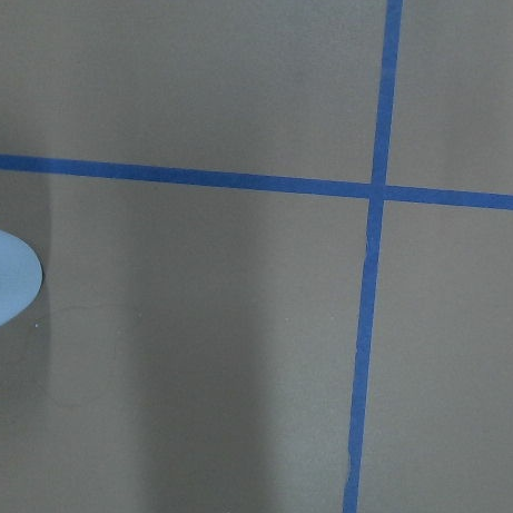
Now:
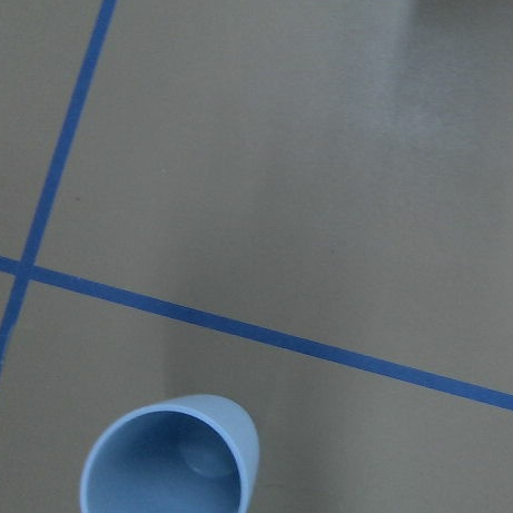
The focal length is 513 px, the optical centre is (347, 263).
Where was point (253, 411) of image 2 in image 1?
[39, 241]
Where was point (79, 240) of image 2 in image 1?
out of view
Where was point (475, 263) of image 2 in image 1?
[232, 48]
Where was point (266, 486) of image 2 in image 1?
[70, 311]
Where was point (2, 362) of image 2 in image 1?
out of view
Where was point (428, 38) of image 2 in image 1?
out of view
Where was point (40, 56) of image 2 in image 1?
out of view
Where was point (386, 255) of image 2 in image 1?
[138, 57]
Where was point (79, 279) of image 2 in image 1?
out of view
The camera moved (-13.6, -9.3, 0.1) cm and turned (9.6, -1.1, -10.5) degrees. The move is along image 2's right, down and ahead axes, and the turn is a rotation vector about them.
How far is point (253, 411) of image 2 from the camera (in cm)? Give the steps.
Same point in image 1: (39, 241)
Lens distortion: small
With the camera's turn undone = (39, 241) rotated by (-9.6, 1.1, 10.5) degrees = (54, 272)
Parallax in x = 54 - 253 = -199 px
Pixels from centre = 54 - 347 = -293 px
Depth = (focal length × move right - pixels from centre × move ahead) / parallax = (513 × (-13.6) - (-293) × 0.1) / (-199) = (-6976.8 - (-29.3)) / (-199) = -6947.5 / (-199) = 34.9 cm
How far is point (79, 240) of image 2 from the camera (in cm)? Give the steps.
Same point in image 1: out of view, so can't triangulate
Depth ≈ 35.4 cm
